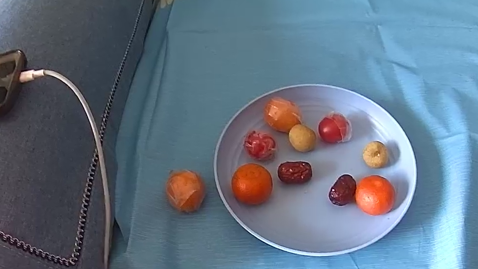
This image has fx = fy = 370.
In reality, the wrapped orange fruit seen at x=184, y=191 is 37 mm wide.
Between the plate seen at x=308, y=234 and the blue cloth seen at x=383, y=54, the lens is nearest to the plate.
